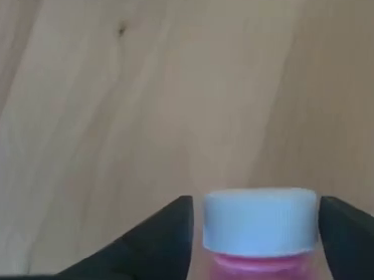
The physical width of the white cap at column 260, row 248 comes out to 0.020 m.
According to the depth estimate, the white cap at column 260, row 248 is 0.095 m from the camera.
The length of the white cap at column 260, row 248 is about 0.035 m.
